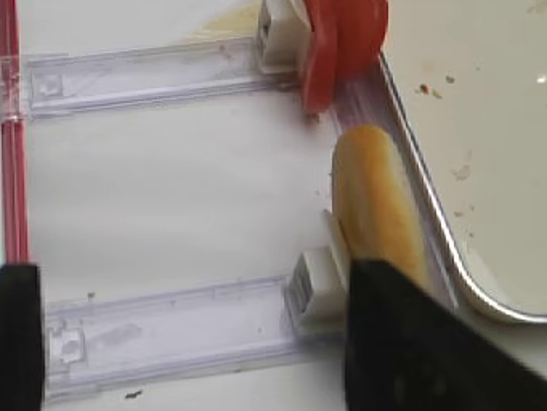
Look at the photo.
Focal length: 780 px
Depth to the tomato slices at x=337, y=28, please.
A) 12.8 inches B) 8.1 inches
A
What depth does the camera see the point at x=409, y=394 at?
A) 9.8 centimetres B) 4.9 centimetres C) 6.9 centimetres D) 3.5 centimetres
A
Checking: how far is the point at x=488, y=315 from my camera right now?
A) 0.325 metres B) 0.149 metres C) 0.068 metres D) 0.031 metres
A
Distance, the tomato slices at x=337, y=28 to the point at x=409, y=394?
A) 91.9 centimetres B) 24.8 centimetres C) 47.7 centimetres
B
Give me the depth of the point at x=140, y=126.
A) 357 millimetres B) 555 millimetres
A
